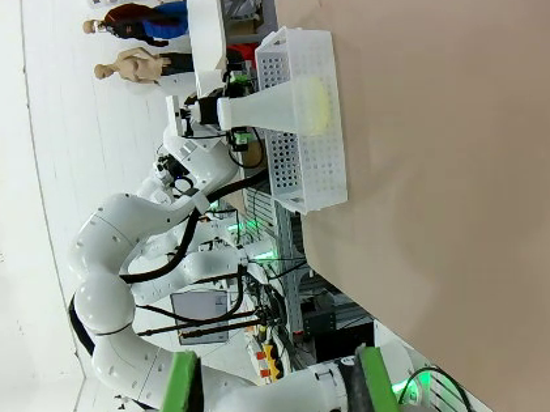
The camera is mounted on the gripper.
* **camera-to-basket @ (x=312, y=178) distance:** 71 cm
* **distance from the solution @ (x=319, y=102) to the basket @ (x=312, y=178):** 11 cm
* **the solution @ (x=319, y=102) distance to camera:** 70 cm
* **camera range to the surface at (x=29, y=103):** 408 cm
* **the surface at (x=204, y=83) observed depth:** 171 cm
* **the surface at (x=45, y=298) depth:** 433 cm
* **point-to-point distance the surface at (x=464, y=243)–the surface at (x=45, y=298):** 471 cm
